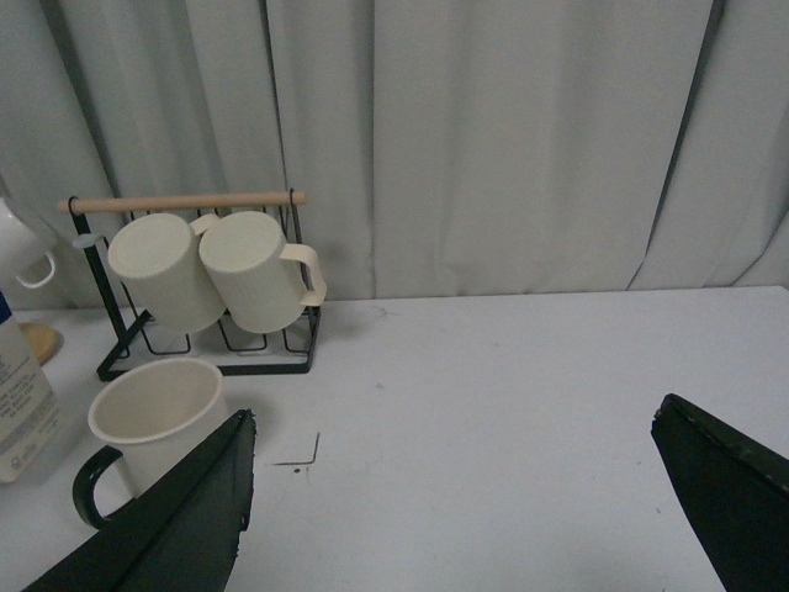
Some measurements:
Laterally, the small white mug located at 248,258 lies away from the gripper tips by 14 cm to the left.
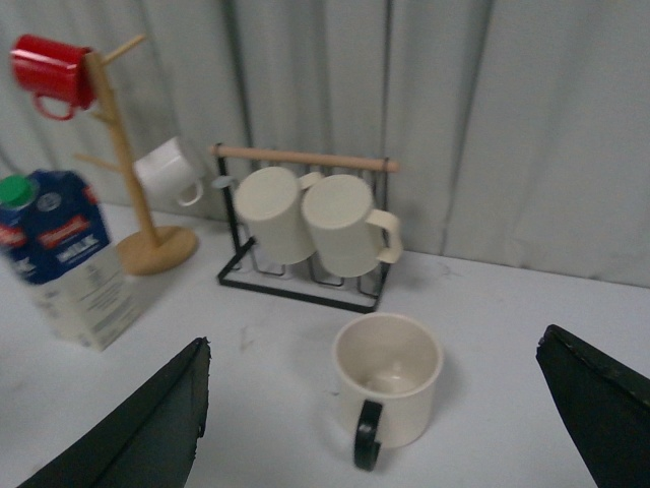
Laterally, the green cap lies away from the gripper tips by 29 cm to the left.
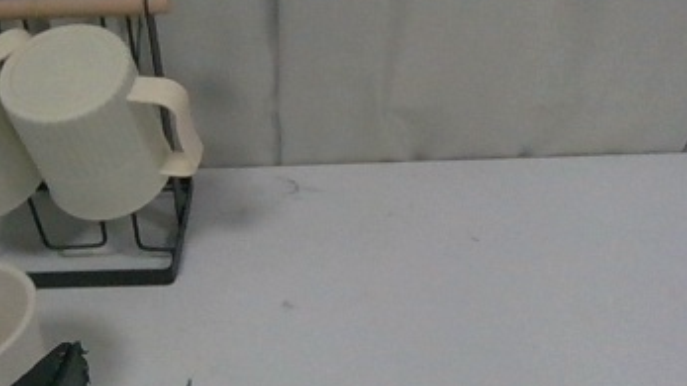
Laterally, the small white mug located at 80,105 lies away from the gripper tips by 13 cm to the left.
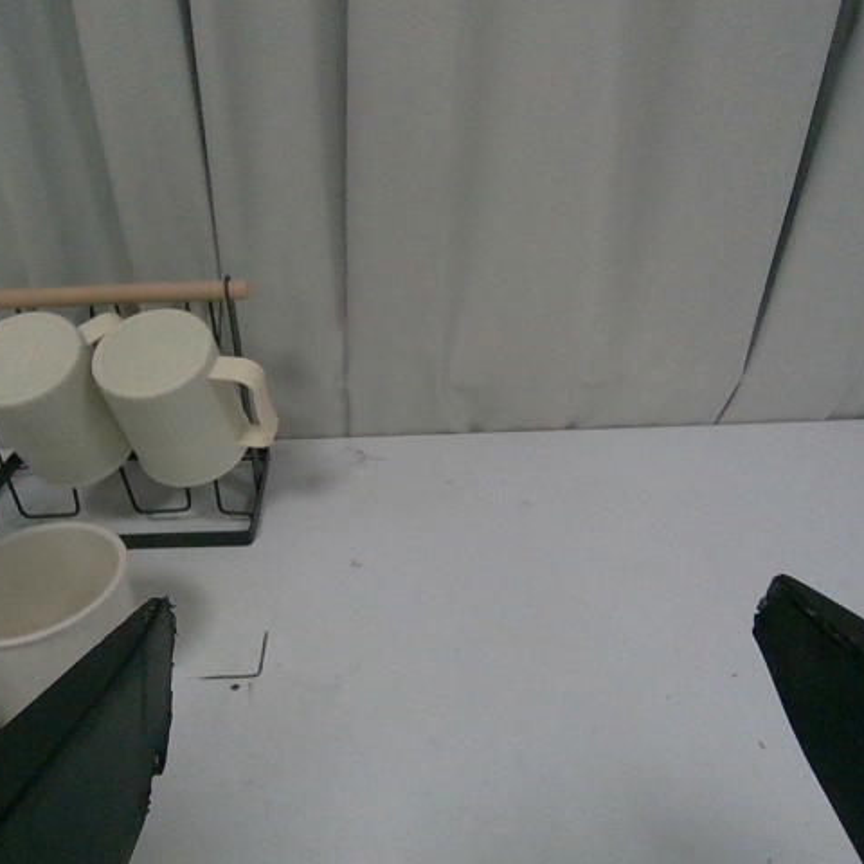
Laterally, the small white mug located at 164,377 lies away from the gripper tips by 14 cm to the left.
